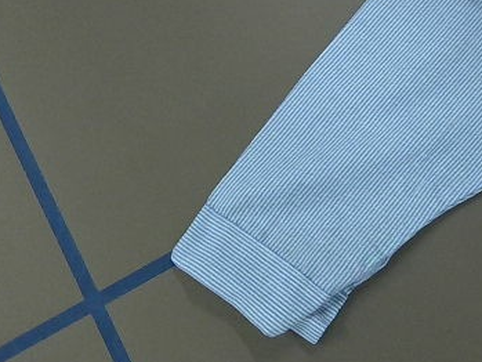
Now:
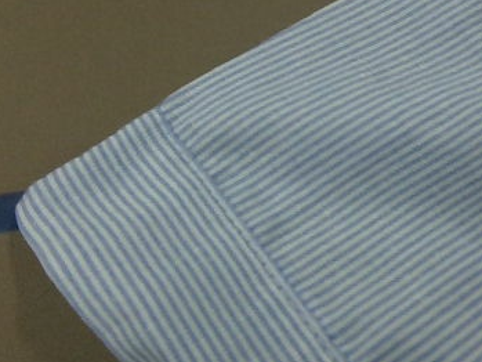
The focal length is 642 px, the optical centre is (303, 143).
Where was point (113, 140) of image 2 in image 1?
[195, 222]
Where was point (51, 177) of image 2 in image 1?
[179, 243]
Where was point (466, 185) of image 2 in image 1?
[329, 193]
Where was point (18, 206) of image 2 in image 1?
[172, 257]
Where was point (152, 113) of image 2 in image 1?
[205, 207]
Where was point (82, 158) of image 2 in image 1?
[186, 233]
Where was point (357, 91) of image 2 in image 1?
[277, 170]
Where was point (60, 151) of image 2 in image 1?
[177, 232]
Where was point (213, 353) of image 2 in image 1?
[256, 283]
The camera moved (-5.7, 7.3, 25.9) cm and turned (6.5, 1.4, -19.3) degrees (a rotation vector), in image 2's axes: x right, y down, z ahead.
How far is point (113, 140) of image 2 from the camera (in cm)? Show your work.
In image 1: (195, 222)
Lens distortion: small
Without the rotation = (195, 222) rotated by (-6.5, -1.4, 19.3) degrees = (144, 252)
Disparity in y = 252 − 140 = 112 px
Pixels from centre = 252 − 143 = 109 px
Depth = (focal length × move down − pixels from centre × move ahead) / disparity = (642 × 7.3 − 109 × 25.9) / 112 = (4686.6 − 2823.1) / 112 = 1863.5 / 112 = 16.6 cm
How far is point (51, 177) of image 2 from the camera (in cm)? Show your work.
In image 1: (179, 243)
Lens distortion: small
Without the rotation = (179, 243) rotated by (-6.5, -1.4, 19.3) degrees = (121, 268)
Disparity in y = 268 − 177 = 91 px
Pixels from centre = 268 − 143 = 125 px
Depth = (focal length × move down − pixels from centre × move ahead) / disparity = (642 × 7.3 − 125 × 25.9) / 91 = (4686.6 − 3237.5) / 91 = 1449.1 / 91 = 15.9 cm
